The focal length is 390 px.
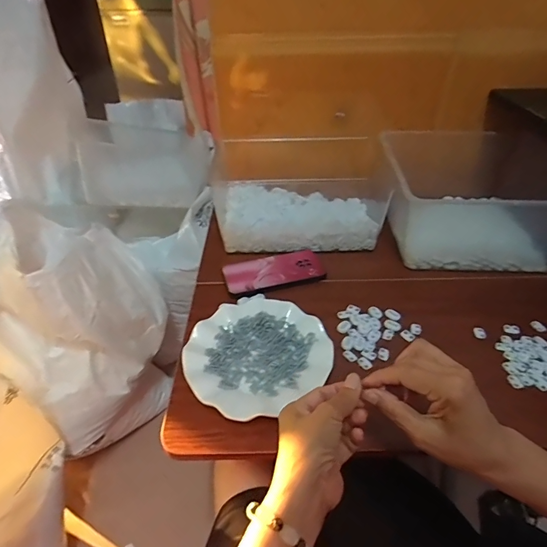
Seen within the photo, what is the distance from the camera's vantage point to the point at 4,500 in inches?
25.40

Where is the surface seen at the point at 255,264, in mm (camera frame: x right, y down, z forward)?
(-30, -15, 651)

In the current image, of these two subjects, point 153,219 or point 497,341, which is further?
point 153,219

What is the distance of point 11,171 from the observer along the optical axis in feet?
3.030

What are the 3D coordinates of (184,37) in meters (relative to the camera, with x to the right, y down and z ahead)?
(-0.188, -0.502, 0.833)

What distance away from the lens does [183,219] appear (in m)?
0.966

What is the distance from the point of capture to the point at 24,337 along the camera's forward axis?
0.759 m

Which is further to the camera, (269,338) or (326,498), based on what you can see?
(269,338)

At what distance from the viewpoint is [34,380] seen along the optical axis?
2.454ft

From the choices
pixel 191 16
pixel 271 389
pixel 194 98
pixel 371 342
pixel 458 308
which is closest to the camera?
pixel 271 389

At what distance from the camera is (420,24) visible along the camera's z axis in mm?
680

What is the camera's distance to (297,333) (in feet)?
1.750

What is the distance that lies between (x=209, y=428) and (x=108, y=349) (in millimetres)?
427

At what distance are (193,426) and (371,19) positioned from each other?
2.459ft

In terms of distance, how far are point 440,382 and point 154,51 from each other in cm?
182.5

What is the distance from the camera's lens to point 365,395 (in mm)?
364

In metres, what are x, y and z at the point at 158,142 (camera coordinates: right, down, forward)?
(-0.318, -0.363, 1.089)

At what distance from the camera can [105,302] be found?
2.453 ft

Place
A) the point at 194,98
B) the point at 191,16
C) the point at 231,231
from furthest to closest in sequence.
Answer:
the point at 194,98
the point at 191,16
the point at 231,231

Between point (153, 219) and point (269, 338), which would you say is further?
point (153, 219)

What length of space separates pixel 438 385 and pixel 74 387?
69.7 cm

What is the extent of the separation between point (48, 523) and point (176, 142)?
0.901 metres

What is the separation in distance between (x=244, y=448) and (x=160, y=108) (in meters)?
1.029
